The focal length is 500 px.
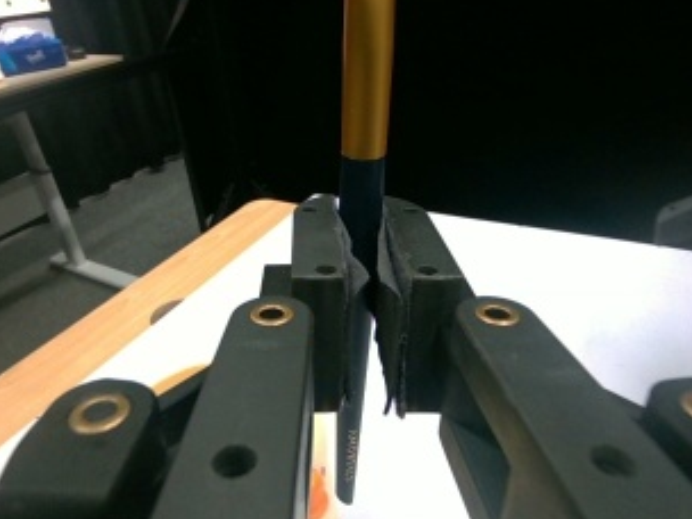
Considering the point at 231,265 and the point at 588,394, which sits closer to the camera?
the point at 588,394

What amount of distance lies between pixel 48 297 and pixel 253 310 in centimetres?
189.3

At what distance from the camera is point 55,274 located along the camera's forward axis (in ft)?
5.870

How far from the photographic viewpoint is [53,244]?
6.515 ft

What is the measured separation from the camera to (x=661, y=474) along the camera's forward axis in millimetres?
49

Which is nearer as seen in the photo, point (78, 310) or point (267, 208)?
point (267, 208)

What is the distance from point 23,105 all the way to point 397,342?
47.54 inches

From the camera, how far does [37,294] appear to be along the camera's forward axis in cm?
167.8

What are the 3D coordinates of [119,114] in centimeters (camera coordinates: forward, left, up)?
(229.3, 107.7, 68.7)

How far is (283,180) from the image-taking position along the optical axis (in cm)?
141.4

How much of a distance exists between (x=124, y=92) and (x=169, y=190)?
0.500m

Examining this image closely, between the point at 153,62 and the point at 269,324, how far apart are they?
4.436ft

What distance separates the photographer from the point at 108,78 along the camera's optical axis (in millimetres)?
1161

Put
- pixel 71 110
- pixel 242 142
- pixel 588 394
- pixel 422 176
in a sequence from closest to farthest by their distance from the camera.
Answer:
pixel 588 394 < pixel 422 176 < pixel 242 142 < pixel 71 110

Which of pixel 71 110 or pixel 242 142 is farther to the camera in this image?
pixel 71 110

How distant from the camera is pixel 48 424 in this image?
5.6cm

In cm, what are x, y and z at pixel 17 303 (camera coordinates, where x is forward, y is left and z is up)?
(164.0, 113.3, -15.3)

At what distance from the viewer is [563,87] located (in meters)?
0.823

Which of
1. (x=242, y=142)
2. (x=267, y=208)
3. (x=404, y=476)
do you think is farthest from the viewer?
(x=242, y=142)

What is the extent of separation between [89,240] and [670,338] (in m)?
2.062

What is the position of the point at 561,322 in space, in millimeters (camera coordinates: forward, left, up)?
(403, -172, -50)

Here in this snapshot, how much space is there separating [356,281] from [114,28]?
8.326ft

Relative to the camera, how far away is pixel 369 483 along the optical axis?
11.48 inches
